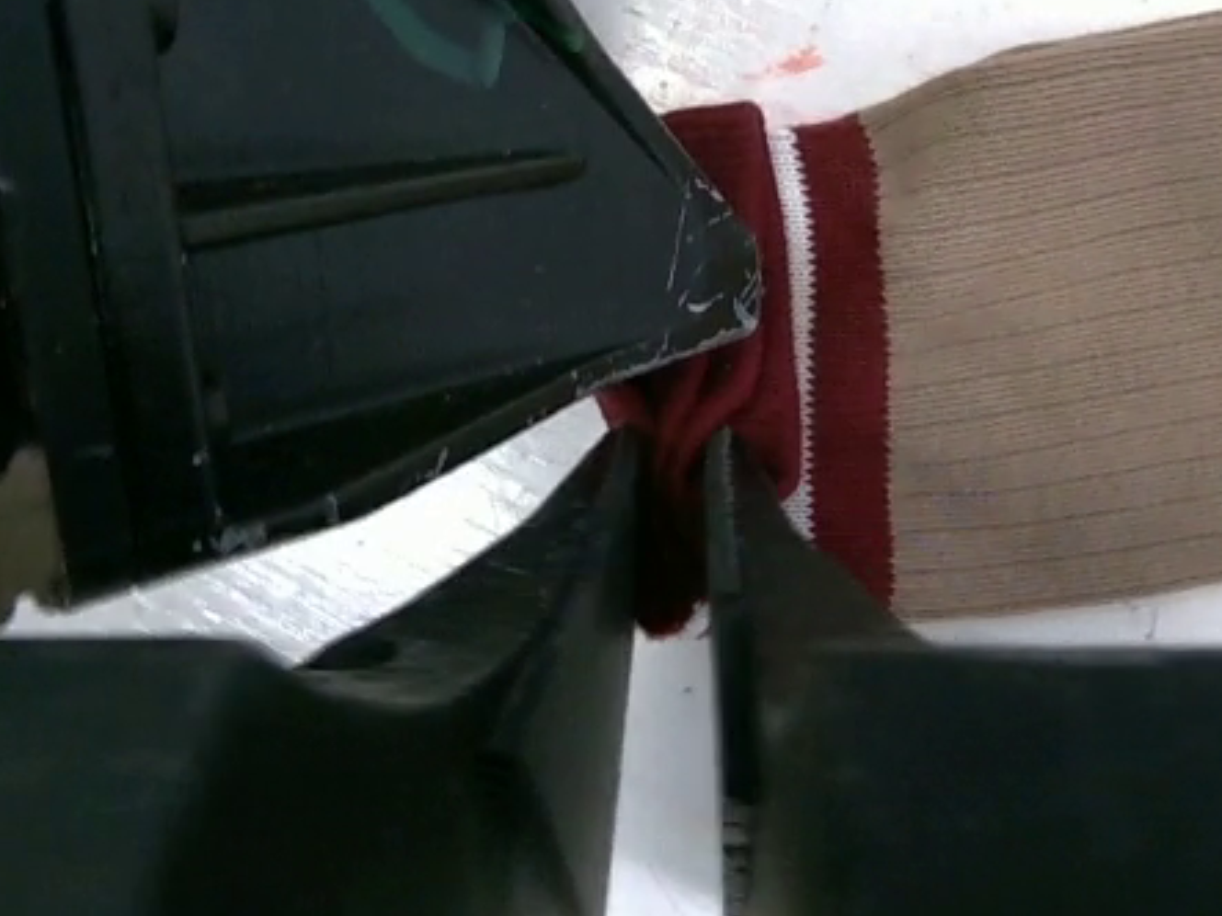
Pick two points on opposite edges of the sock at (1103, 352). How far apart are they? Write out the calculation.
Actual size ≈ 8.2 cm
Endpoints: (1078, 40), (1123, 595)
Size in the image = sqrt((1123 - 1078)^2 + (595 - 40)^2) = 557 px
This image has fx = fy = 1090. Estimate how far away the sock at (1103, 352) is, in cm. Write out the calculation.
Depth = focal length * actual size / size in the image = 1090 * 8.2 / 557 = 16.0 cm
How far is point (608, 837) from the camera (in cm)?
11.6
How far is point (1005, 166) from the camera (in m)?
0.158
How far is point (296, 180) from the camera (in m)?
0.084
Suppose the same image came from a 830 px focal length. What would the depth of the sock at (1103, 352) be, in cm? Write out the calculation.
Depth = focal length * actual size / size in the image = 830 * 8.2 / 557 = 12.2 cm
